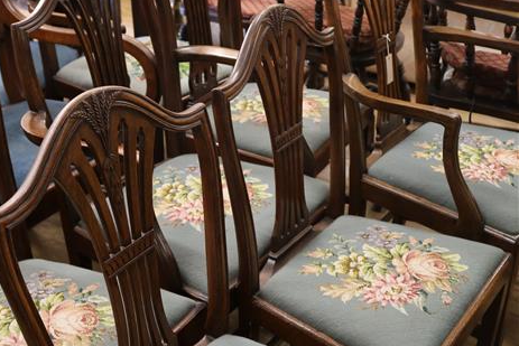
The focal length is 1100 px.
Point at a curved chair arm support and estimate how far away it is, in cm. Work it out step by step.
Position in the image: (448, 147)
Opposite edges: (353, 74), (483, 231)
Size in pixels = sqrt((483 - 353)^2 + (231 - 74)^2) = 204 px
Actual size ≈ 36.3 cm
Depth = focal length * actual size / size in pixels = 1100 * 36.3 / 204 = 195.7 cm
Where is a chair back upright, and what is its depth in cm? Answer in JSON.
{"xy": [118, 234], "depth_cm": 152.5}
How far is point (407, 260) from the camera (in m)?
1.85
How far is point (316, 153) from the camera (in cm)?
222.9
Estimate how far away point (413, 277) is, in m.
1.82
